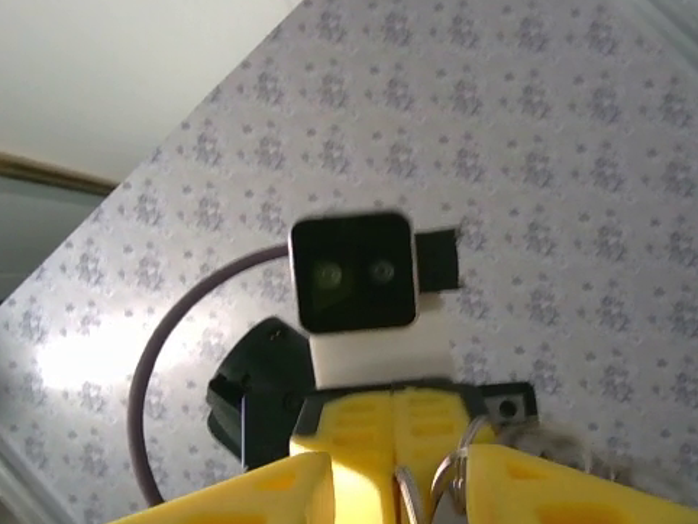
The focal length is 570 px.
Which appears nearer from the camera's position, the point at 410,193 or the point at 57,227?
the point at 410,193

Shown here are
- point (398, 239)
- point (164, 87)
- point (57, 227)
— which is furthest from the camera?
point (57, 227)

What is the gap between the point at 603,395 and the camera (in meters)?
0.678

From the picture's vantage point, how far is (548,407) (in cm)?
68.9

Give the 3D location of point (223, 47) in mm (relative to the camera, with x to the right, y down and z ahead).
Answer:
(-566, -978, 2606)

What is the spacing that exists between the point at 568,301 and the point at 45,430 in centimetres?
72.1

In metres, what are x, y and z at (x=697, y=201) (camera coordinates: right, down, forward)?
(0.431, -0.075, 0.664)

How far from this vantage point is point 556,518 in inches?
2.75

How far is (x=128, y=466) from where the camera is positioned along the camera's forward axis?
2.562 feet

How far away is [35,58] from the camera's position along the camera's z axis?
2.006m

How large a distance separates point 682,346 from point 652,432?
11.2 cm

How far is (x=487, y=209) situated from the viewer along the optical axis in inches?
27.93

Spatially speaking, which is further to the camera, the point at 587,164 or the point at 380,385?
the point at 587,164

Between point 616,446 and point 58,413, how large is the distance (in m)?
0.737

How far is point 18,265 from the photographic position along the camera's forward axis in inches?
112.32

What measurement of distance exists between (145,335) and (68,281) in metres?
0.133

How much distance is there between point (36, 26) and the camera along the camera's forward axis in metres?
1.914

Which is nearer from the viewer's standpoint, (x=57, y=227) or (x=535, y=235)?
(x=535, y=235)

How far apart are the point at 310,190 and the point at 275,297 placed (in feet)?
0.484

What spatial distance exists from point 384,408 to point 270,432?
0.052m

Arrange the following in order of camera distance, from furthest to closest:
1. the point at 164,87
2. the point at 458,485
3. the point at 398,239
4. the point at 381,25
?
the point at 164,87 > the point at 381,25 > the point at 398,239 > the point at 458,485

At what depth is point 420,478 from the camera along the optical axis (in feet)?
0.375

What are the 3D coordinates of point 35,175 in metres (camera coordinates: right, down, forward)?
(-1.296, -0.358, 2.434)
